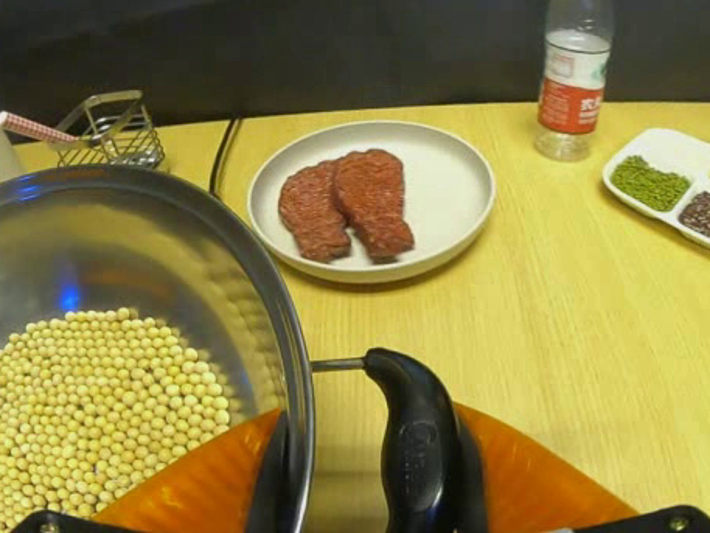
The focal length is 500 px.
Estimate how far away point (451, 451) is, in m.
0.106
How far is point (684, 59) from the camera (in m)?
0.494
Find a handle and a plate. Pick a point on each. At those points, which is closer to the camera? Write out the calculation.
Handle: at (423, 440), depth ~ 10.7 cm
Plate: at (451, 179), depth ~ 44.3 cm
Depths: 10.7 < 44.3
Closer to the camera: handle
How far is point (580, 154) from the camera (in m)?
0.452
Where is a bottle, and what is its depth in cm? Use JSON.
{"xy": [581, 5], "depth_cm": 36.4}
